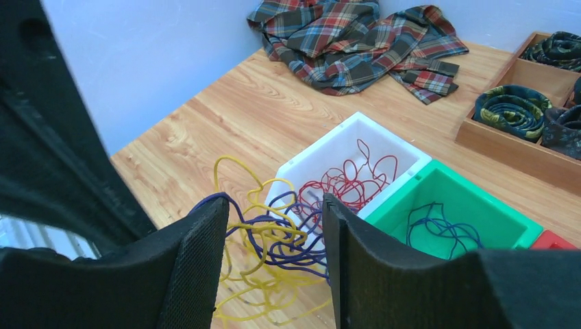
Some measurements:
### Tell me which way, left or right, the TCP should go for the wooden tray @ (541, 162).
Right

### What is the distance between the camera and the wooden tray?
37.2 cm

